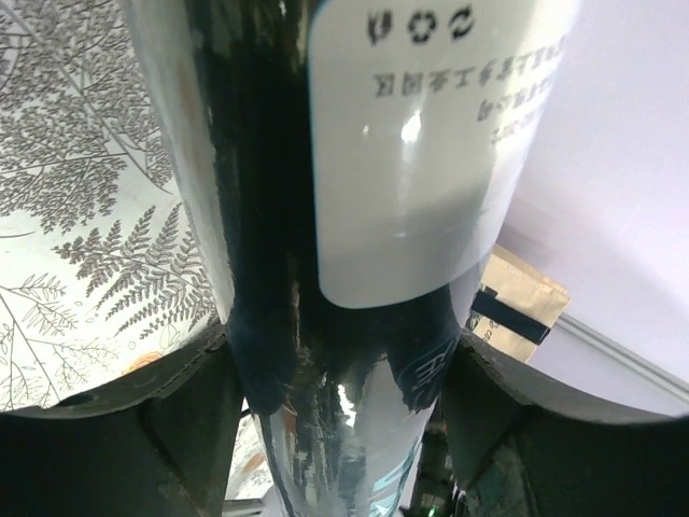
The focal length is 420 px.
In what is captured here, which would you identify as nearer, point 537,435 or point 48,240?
point 537,435

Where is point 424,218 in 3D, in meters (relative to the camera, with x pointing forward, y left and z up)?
(0.069, -0.013, 0.007)

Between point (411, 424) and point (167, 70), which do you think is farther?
point (411, 424)

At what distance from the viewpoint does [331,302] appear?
0.077 m

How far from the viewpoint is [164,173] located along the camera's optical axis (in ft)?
0.747

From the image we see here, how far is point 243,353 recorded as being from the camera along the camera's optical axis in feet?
0.323

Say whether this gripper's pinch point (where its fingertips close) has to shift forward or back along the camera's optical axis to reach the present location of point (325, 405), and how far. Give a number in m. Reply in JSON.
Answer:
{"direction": "back", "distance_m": 0.050}

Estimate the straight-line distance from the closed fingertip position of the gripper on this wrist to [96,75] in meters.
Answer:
0.143

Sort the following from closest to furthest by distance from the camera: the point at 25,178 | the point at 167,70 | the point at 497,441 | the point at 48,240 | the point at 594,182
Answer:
the point at 167,70, the point at 497,441, the point at 25,178, the point at 48,240, the point at 594,182

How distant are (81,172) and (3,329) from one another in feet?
0.281

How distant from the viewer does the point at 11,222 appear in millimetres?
177

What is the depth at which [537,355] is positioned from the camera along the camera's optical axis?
3.114 feet

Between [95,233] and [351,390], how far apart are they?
0.180 meters

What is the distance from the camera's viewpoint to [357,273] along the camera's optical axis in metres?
0.073

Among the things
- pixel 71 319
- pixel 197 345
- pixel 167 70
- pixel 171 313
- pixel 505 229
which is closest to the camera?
pixel 167 70

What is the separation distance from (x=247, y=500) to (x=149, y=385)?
78.7cm

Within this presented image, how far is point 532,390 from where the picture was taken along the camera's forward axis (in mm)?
76

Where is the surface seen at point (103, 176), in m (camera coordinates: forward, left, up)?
(0.200, 0.116, 0.042)

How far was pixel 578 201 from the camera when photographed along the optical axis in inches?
27.48

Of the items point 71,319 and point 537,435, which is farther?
point 71,319

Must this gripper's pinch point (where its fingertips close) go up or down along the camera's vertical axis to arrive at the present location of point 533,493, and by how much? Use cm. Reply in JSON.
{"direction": "down", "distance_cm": 1.9}

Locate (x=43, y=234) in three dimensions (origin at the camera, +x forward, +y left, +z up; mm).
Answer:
(191, 139, 13)

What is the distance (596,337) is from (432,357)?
99.8 cm

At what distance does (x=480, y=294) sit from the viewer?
757mm

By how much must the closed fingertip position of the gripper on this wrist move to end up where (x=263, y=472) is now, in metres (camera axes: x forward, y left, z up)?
(0.585, 0.144, -0.350)

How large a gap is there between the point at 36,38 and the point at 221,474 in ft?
0.537
